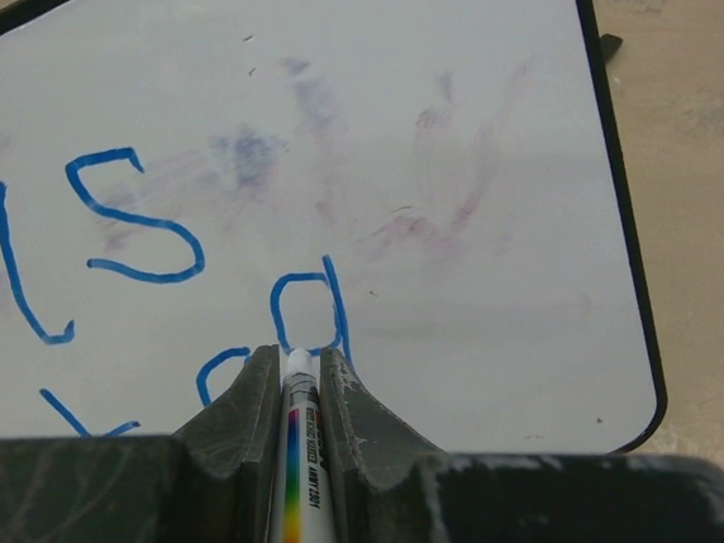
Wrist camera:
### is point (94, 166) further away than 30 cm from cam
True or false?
false

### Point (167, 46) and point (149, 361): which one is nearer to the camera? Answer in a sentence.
Looking at point (167, 46) and point (149, 361), the camera sits closer to point (167, 46).

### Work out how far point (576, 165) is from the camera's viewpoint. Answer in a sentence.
Looking through the camera, point (576, 165) is about 22.0 cm away.

